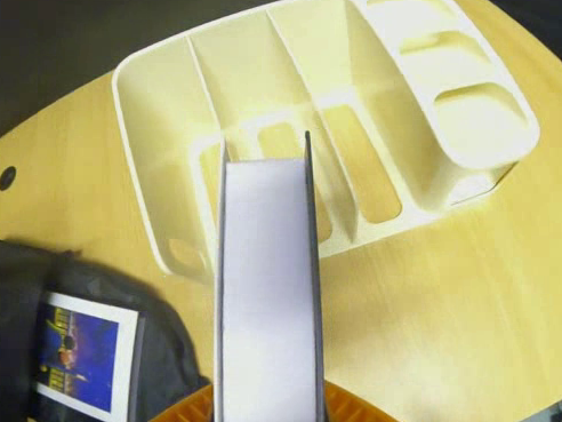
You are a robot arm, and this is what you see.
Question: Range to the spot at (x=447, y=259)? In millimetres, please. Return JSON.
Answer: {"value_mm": 354}

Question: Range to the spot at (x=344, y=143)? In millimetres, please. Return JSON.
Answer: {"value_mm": 436}

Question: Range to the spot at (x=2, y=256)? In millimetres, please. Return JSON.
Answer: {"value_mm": 412}

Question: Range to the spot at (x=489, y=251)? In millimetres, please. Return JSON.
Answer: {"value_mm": 347}

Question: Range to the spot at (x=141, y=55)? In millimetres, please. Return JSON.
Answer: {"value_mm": 308}

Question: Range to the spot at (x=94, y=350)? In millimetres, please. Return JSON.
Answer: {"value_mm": 354}

